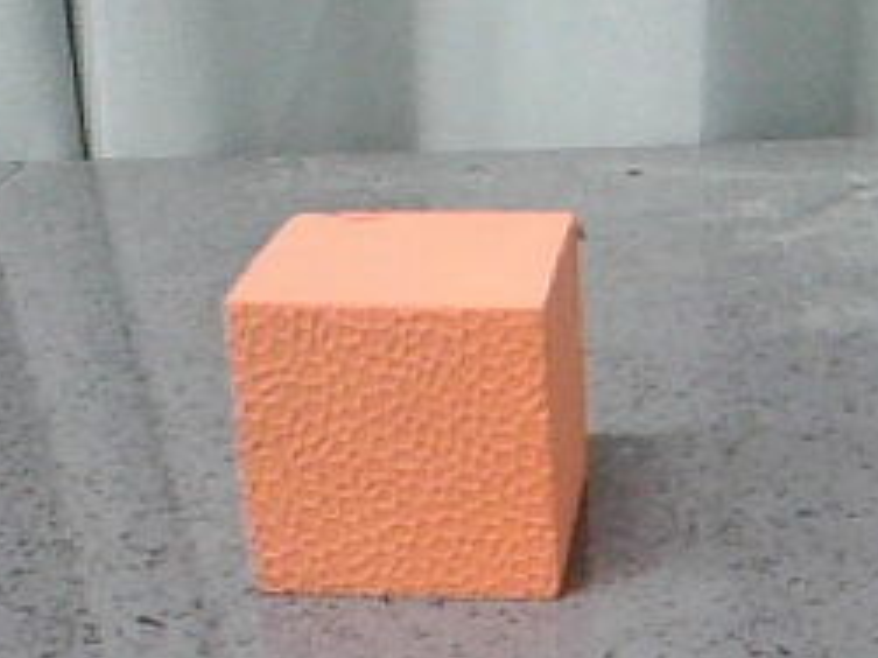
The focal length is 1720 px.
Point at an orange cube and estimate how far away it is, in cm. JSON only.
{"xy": [407, 404], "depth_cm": 31.4}
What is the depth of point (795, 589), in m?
0.333
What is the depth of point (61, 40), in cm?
62.9
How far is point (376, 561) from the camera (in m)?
0.331
